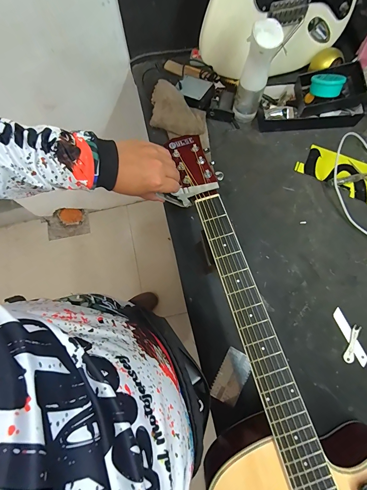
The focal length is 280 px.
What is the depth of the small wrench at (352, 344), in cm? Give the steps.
Edge pixels: (356, 324), (347, 363)
True span across the line of sight ≈ 7.2 cm
Span in pixels = sqrt((356 - 347)^2 + (363 - 324)^2) = 40 px
Depth = focal length * true span / span in pixels = 280 * 7.2 / 40 = 50.4 cm
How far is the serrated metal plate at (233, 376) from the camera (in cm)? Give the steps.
Edge pixels: (242, 352), (219, 401)
True span across the line of sight ≈ 9.6 cm
Span in pixels = sqrt((242 - 219)^2 + (401 - 352)^2) = 54 px
Depth = focal length * true span / span in pixels = 280 * 9.6 / 54 = 49.8 cm
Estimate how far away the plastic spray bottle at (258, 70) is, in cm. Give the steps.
Edge pixels: (273, 18), (238, 120)
True span across the line of sight ≈ 20.8 cm
Span in pixels = sqrt((273 - 238)^2 + (120 - 18)^2) = 108 px
Depth = focal length * true span / span in pixels = 280 * 20.8 / 108 = 53.9 cm
